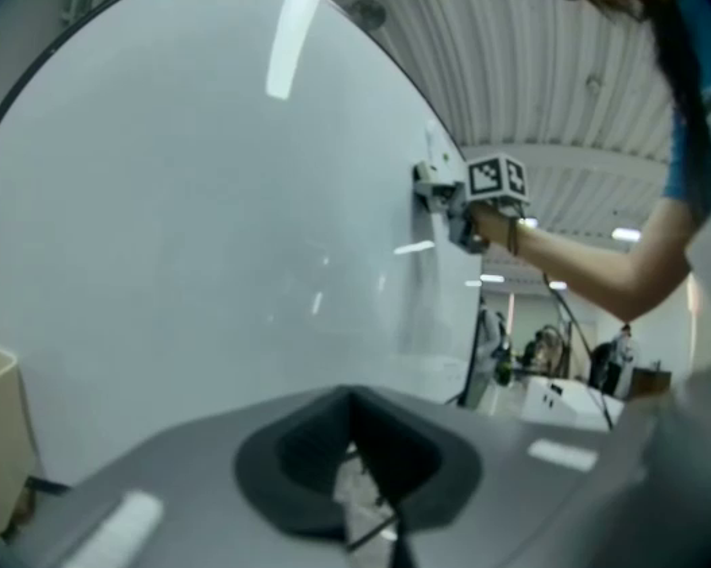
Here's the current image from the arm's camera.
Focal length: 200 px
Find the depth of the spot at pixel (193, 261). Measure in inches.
6.1
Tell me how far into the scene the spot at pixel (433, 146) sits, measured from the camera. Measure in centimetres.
48.3
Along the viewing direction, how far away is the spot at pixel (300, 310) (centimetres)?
23.4
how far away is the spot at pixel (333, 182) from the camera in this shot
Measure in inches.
10.3
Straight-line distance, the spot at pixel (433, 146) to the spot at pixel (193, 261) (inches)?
24.0
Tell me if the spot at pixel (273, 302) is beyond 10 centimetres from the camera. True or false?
true
